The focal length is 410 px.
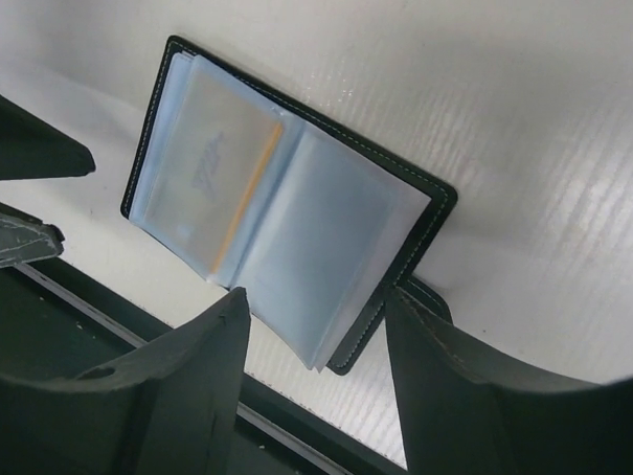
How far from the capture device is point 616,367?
15.0 centimetres

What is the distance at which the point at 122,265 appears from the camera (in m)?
0.250

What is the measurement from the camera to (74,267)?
0.270 metres

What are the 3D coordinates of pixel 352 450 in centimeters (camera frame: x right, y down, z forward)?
(1.9, 11.1, 20.8)

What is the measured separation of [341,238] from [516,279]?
0.071 meters

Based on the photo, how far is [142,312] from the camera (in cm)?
25.2

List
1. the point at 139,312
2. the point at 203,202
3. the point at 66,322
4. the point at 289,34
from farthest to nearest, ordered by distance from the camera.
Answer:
1. the point at 66,322
2. the point at 139,312
3. the point at 203,202
4. the point at 289,34

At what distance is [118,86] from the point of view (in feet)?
0.732

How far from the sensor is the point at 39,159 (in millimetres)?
187

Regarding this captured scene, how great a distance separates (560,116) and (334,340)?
12.3cm

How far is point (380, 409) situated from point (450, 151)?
0.407ft

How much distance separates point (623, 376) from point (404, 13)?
0.161 meters

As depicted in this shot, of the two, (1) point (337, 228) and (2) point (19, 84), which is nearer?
(1) point (337, 228)

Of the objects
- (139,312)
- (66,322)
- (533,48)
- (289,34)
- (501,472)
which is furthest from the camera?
(66,322)

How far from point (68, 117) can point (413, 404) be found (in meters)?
0.250

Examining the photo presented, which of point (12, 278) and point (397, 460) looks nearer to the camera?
point (397, 460)

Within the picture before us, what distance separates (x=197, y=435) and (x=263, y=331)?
0.428 feet

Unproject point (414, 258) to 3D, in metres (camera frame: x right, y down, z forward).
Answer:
(0.041, 0.009, 0.170)

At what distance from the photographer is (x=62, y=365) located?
28.9cm

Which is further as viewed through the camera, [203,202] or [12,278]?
[12,278]

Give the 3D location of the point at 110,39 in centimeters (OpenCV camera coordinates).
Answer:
(-11.0, -10.6, 22.0)

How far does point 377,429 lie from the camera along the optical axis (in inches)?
7.78

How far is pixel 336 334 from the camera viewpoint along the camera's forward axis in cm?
17.7
